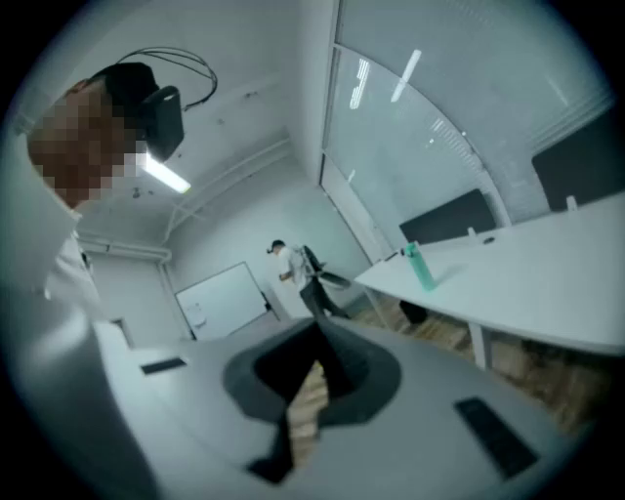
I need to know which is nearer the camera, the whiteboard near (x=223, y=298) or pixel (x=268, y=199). It's the whiteboard near (x=223, y=298).
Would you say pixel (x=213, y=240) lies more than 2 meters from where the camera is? Yes
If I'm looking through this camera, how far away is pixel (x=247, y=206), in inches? The depth is 116.0 inches.
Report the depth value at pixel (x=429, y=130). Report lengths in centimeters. 56.9 centimeters.
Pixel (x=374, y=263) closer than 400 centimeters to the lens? Yes
